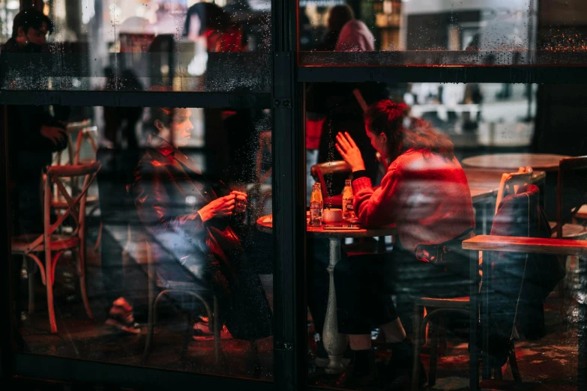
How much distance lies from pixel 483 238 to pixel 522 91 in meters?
0.73

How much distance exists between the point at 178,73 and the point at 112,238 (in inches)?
82.9

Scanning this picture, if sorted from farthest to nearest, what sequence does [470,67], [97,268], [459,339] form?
[97,268], [459,339], [470,67]

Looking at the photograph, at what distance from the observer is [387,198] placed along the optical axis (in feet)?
12.2

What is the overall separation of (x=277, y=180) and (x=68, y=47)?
4.22ft

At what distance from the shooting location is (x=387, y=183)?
3738mm

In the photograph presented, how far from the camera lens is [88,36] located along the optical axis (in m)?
3.70

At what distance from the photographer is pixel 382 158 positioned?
380 centimetres

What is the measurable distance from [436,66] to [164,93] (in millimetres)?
1273

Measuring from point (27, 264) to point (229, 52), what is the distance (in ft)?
6.59

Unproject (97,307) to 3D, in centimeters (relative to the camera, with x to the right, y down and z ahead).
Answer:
(-124, 71, 473)

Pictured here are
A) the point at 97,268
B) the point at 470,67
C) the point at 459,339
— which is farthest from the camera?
the point at 97,268

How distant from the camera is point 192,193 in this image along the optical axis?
13.4 ft

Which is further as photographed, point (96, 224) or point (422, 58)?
point (96, 224)

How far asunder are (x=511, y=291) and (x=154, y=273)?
199 cm

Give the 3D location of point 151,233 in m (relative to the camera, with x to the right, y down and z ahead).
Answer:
(-0.82, 0.22, 4.29)

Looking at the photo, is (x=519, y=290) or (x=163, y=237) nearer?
(x=519, y=290)

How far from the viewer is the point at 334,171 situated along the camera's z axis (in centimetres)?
383

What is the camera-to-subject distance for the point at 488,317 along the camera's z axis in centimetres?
353

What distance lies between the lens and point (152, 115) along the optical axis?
431 centimetres

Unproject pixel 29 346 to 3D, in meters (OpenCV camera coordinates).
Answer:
(-1.47, 0.84, 4.18)

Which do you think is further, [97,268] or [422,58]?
[97,268]

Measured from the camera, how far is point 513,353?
3547mm
